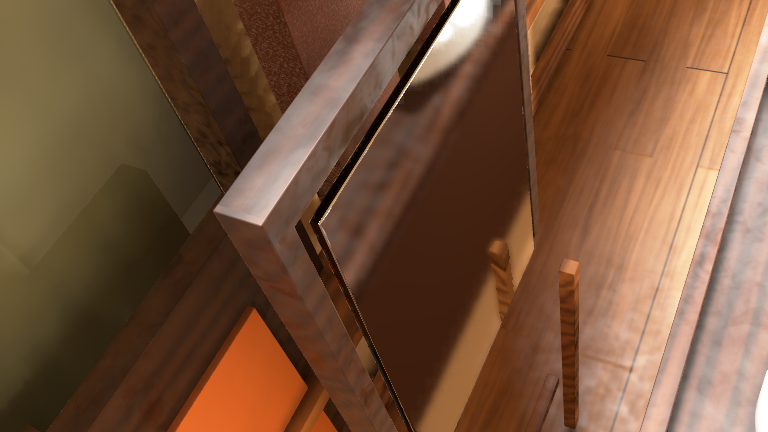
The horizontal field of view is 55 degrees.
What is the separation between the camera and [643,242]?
7.275 ft

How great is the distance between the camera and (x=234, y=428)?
1.06 metres

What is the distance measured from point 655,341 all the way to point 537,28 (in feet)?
4.03

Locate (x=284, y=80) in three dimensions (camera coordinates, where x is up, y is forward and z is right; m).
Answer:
(0.197, 1.068, -0.145)

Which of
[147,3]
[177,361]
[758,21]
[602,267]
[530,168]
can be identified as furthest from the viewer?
[758,21]

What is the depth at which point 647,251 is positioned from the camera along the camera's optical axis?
86.46 inches

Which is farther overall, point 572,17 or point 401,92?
point 572,17

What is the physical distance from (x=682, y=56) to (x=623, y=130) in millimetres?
417

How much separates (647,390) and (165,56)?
1.55m

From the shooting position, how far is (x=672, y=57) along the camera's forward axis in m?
2.66

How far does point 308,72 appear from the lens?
103.8cm

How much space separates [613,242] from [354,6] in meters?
1.41

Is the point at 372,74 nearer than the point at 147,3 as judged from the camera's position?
Yes

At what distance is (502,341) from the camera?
2.11 m

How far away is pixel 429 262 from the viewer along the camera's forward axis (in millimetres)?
905

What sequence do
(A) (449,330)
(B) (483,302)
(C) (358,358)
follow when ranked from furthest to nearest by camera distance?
(B) (483,302) > (A) (449,330) > (C) (358,358)

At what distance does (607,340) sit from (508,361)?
0.920 feet

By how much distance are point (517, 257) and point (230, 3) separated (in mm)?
643

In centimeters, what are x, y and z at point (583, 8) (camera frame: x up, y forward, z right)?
(81.3, 287.9, 78.2)

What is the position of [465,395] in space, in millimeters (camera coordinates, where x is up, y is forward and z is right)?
(-294, 1204, 133)

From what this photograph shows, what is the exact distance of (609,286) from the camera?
2151 mm

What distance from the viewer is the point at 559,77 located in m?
2.71

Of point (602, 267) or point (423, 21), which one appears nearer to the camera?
point (423, 21)
